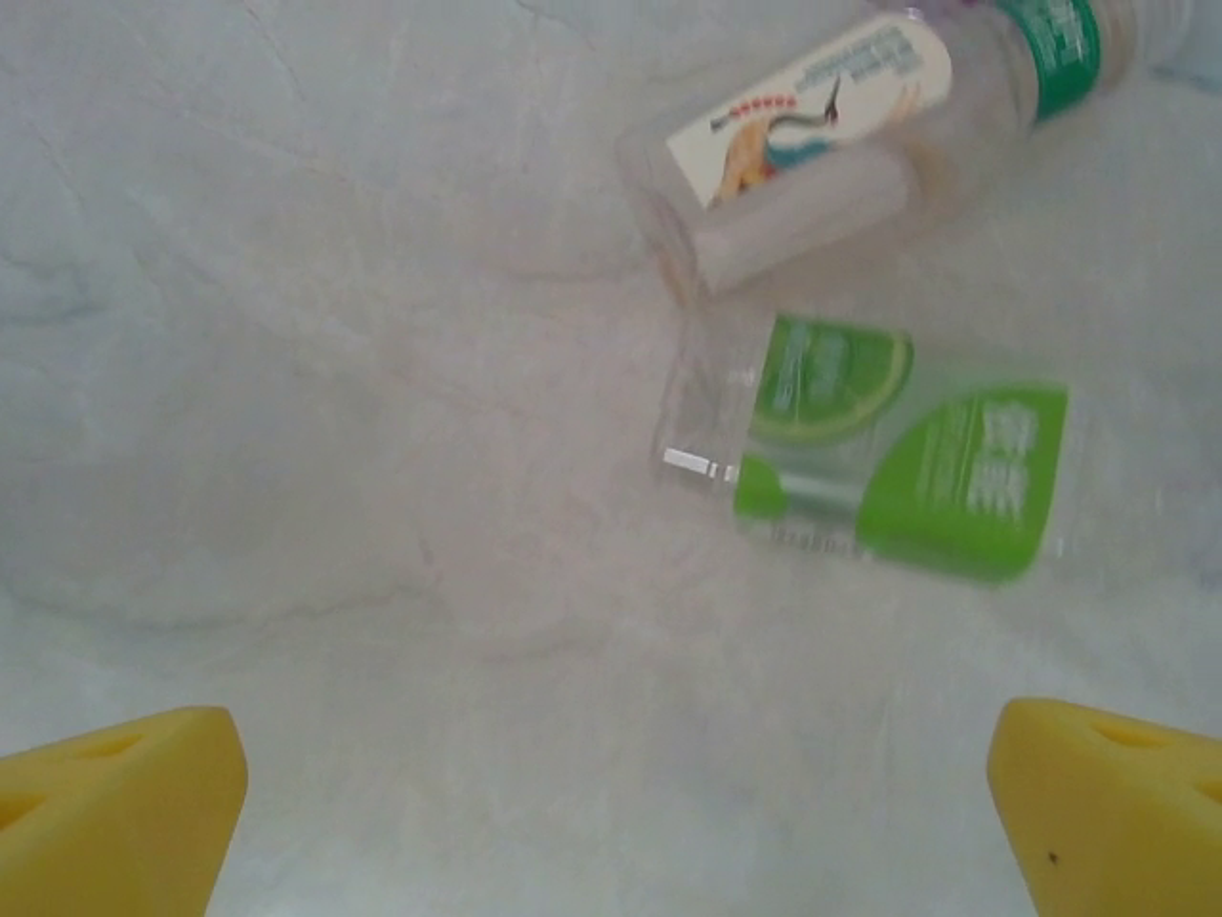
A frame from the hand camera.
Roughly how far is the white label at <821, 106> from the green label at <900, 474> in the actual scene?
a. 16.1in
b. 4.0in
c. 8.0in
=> b
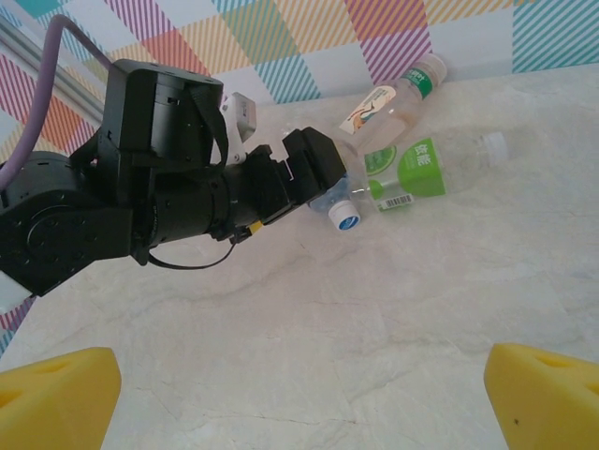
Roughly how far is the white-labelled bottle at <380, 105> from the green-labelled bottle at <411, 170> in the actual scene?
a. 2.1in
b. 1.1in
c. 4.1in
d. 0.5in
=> c
